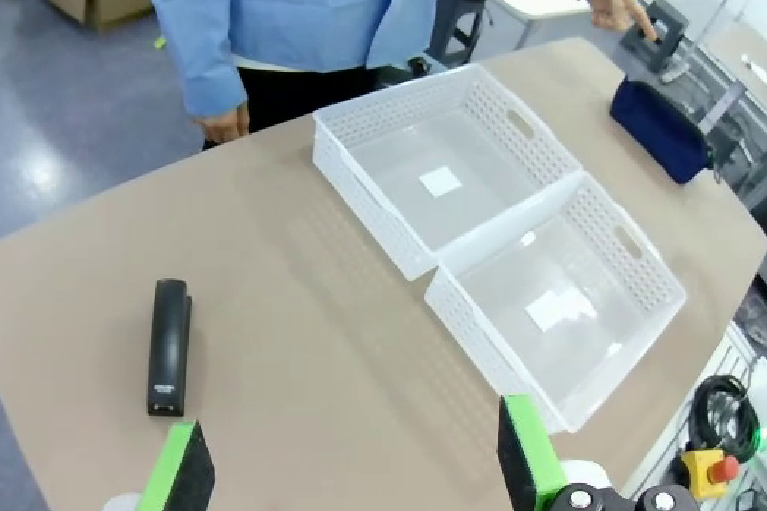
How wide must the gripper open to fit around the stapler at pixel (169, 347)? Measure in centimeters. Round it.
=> 3
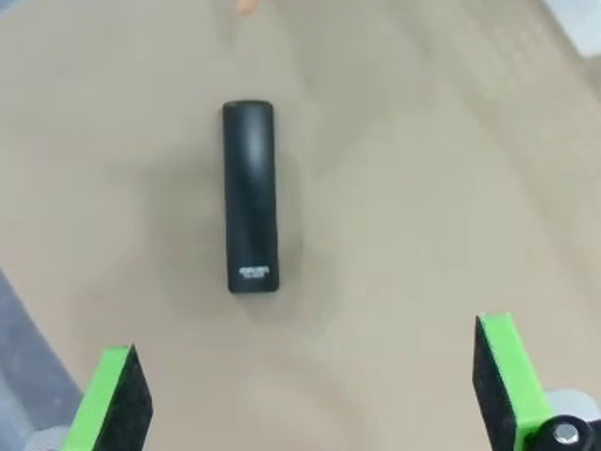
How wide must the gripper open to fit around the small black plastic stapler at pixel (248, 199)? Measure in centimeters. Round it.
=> 3
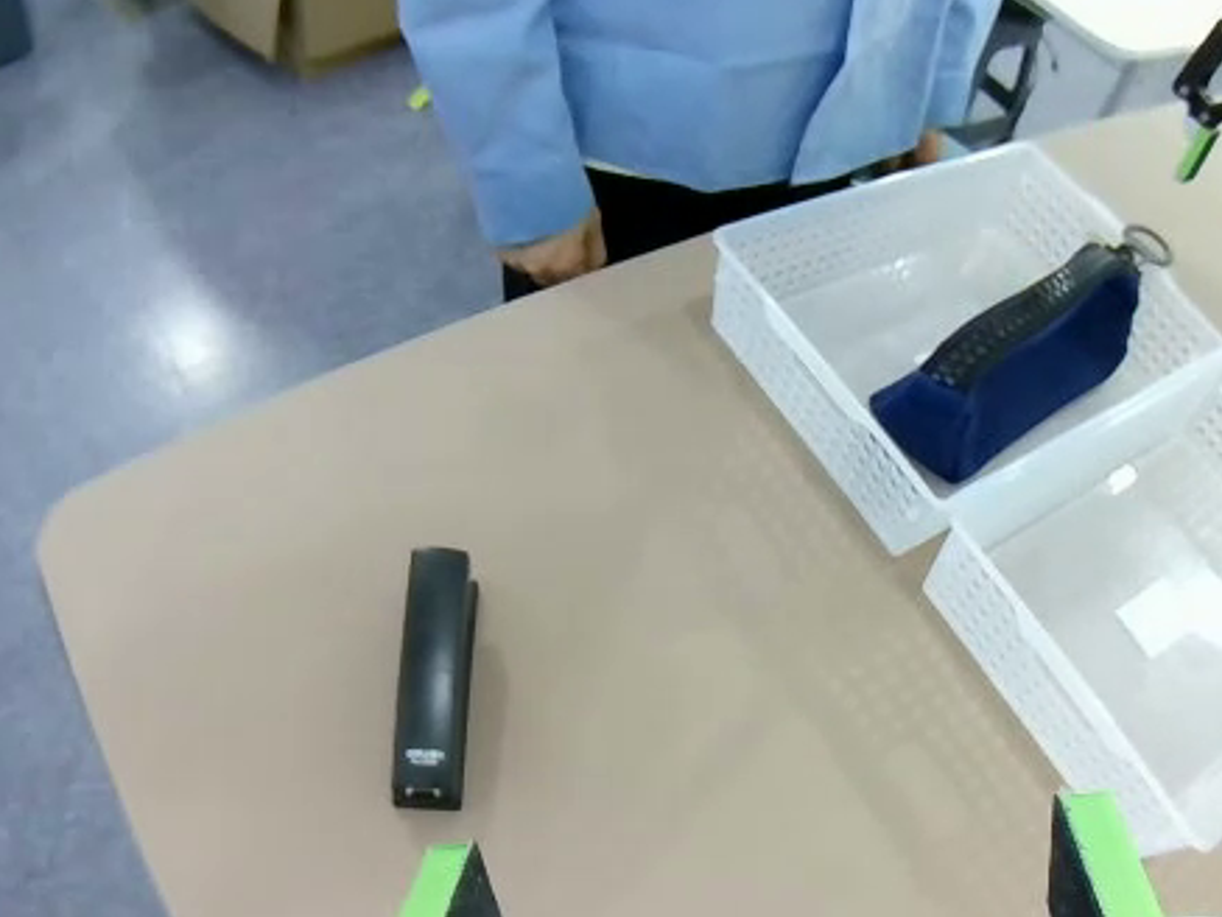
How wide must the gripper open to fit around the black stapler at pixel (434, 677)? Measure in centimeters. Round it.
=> 3
